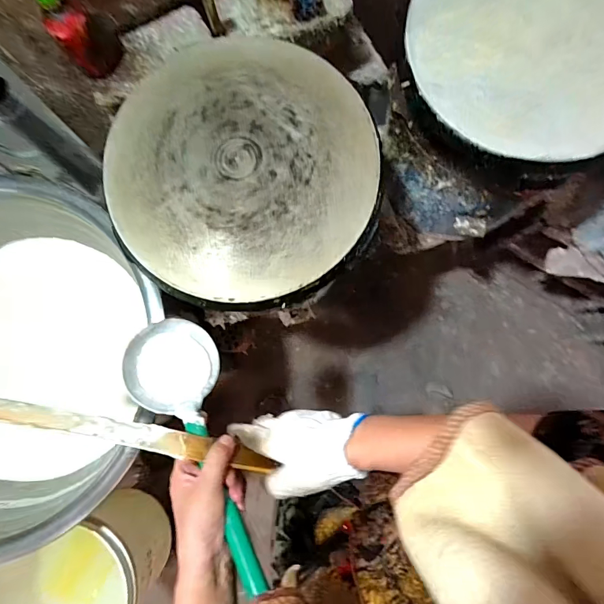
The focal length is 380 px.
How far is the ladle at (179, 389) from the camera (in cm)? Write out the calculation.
Edges: (128, 345), (268, 589)
Actual span ≈ 31.7 cm
Apparent span = √((268 − 128)² + (589 − 345)²) = 281 px
Distance from the camera = focal length × actual span / apparent span = 380 × 31.7 / 281 = 42.9 cm
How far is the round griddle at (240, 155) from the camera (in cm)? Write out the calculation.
Edges: (102, 171), (380, 171)
Actual span ≈ 38.9 cm
Apparent span = 380 − 102 = 278 px
Distance from the camera = focal length × actual span / apparent span = 380 × 38.9 / 278 = 53.2 cm
